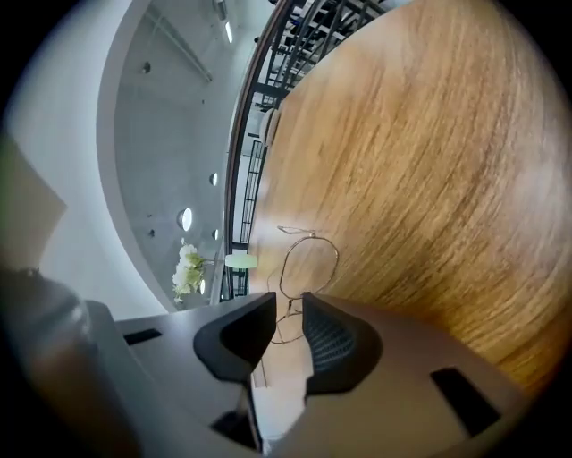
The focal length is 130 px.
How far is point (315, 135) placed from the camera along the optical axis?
16.3 centimetres

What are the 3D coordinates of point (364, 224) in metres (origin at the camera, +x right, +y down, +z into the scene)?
(0.052, -0.004, 0.085)

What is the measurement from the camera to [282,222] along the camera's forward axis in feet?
0.865

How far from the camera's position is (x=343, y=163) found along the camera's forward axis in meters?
0.108

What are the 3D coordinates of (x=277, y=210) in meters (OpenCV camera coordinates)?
(-0.024, -0.043, 0.310)

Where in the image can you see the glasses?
(308, 260)

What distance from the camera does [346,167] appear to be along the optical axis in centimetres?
10.5

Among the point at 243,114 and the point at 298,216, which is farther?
the point at 243,114

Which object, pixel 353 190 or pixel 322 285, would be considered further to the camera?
pixel 322 285

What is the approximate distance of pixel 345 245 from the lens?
0.100 m

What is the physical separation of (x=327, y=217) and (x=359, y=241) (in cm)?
4.6

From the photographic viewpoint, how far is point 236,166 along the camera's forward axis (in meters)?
0.843

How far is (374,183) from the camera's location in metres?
0.078

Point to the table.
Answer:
(429, 161)

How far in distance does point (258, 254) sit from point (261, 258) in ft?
0.235

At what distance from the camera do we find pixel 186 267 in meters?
0.364

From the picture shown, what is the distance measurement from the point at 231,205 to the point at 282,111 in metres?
0.769

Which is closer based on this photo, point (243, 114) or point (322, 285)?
point (322, 285)

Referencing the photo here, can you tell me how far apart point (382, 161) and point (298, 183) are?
142mm
